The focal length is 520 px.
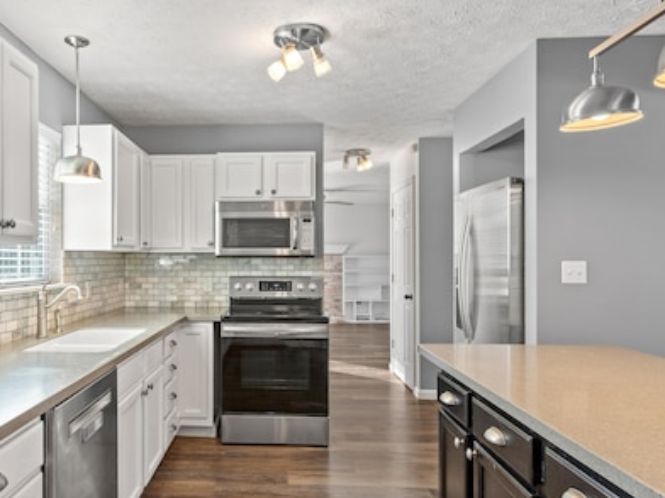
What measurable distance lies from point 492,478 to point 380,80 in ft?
8.12

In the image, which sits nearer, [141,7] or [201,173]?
[141,7]

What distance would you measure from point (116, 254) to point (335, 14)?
8.84ft

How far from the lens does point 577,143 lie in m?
2.94

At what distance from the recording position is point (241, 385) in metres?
3.74

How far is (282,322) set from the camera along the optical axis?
3749 millimetres

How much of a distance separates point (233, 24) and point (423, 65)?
1.26 metres

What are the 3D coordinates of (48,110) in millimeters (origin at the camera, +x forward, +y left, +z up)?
(2891, 1708, 833)

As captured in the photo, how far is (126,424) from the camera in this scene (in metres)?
2.38

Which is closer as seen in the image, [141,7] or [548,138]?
[141,7]

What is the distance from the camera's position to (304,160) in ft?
13.5

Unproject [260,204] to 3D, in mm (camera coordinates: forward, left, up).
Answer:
(4042, 581, 355)

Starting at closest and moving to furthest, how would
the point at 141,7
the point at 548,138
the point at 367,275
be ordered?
the point at 141,7 → the point at 548,138 → the point at 367,275

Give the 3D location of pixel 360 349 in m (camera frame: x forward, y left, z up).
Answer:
(7.53, -0.35, -1.42)

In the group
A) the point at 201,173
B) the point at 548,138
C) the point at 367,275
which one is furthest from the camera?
the point at 367,275

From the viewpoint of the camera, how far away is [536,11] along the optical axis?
101 inches

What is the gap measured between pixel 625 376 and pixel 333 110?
282 centimetres

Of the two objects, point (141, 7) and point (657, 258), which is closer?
point (141, 7)

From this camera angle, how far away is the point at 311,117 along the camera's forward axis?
4.29 m

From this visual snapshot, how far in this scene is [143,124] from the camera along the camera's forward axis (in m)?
4.27

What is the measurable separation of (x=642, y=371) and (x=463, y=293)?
1.59 meters

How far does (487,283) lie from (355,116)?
1796mm

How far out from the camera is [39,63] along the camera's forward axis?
279cm
